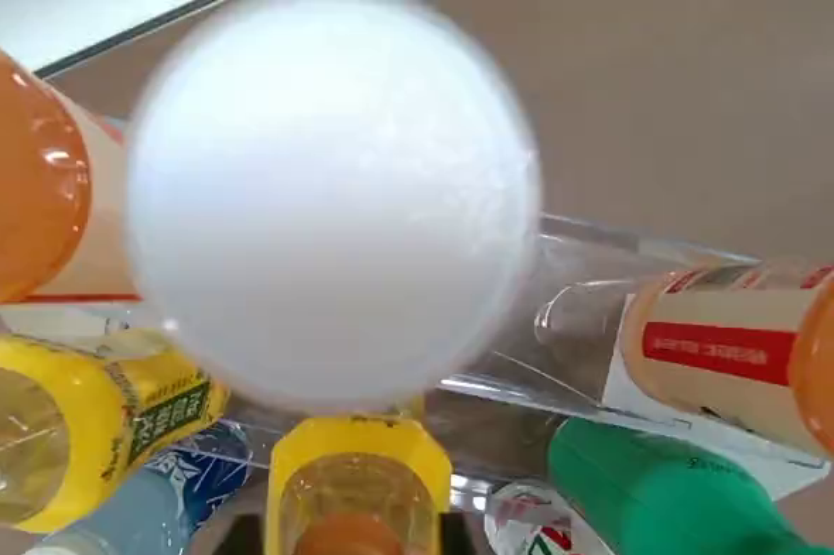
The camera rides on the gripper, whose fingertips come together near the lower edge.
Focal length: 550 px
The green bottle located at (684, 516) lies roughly 5.4 in from the fingertips.
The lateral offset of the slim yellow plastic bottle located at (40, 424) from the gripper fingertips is 3.6 in to the left.
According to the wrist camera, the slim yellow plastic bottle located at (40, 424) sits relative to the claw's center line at 1.2 in up.
